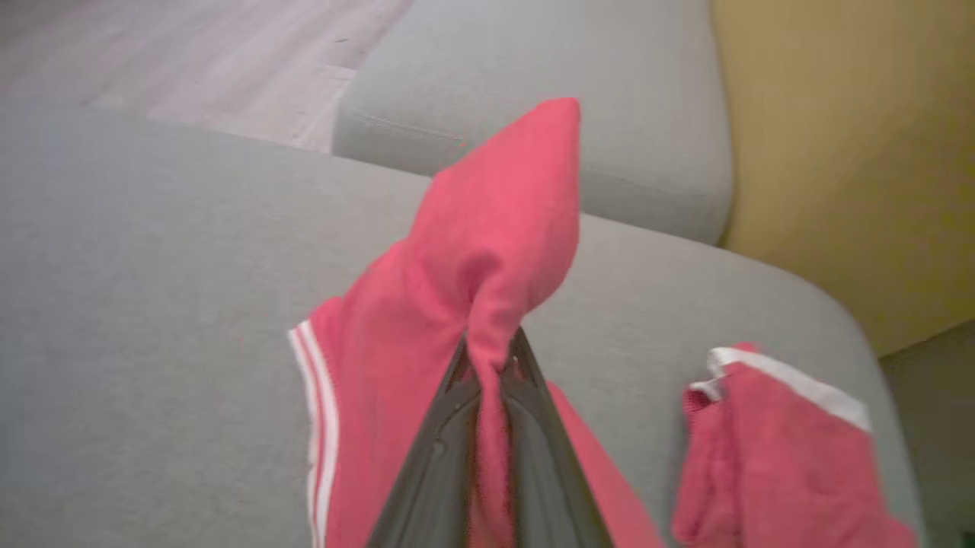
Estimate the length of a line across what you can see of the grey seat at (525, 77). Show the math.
Physical size ≈ 52.7 cm
Endpoints: (380, 43), (726, 126)
Size in the image = sqrt((726 - 380)^2 + (126 - 43)^2) = 356 px
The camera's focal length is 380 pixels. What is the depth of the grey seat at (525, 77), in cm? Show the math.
Depth = focal length * physical size / size in the image = 380 * 52.7 / 356 = 56.3 cm
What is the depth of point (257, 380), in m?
0.249
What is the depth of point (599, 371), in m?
0.280
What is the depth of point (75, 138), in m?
0.381
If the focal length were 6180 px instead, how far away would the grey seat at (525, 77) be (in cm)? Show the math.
Depth = focal length * physical size / size in the image = 6180 * 52.7 / 356 = 914.8 cm
